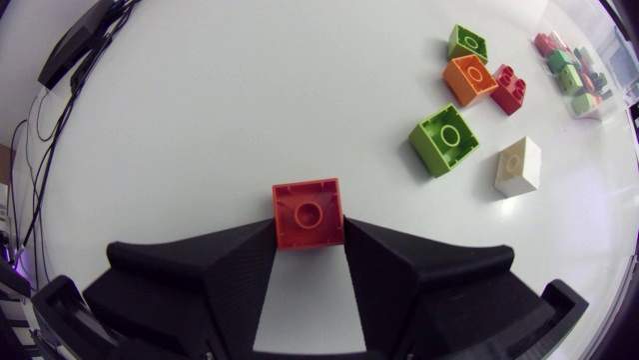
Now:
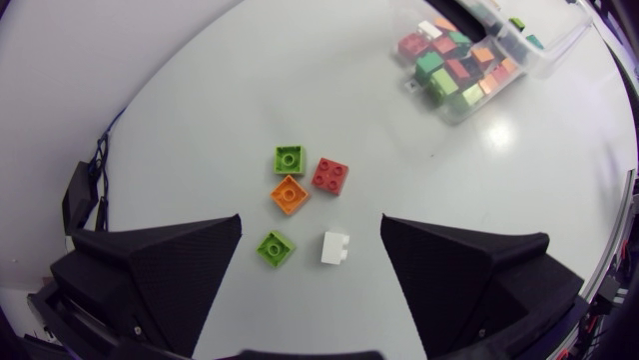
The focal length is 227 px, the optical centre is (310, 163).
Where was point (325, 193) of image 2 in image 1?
[496, 106]
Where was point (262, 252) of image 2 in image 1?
[425, 134]
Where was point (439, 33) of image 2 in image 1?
[565, 45]
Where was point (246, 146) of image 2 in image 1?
[397, 14]
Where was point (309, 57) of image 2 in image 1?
out of view
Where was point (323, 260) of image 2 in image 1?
[526, 175]
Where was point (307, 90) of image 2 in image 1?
[468, 13]
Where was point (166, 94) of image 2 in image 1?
out of view
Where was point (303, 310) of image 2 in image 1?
hidden
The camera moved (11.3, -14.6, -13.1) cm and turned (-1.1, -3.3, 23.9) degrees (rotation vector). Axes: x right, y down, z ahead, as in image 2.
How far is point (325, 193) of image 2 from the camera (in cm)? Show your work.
In image 1: (496, 106)
Lens distortion: too large to triangulate
Depth ≈ 25.8 cm
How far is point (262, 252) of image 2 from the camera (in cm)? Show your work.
In image 1: (425, 134)
Lens distortion: too large to triangulate
Depth ≈ 24.0 cm
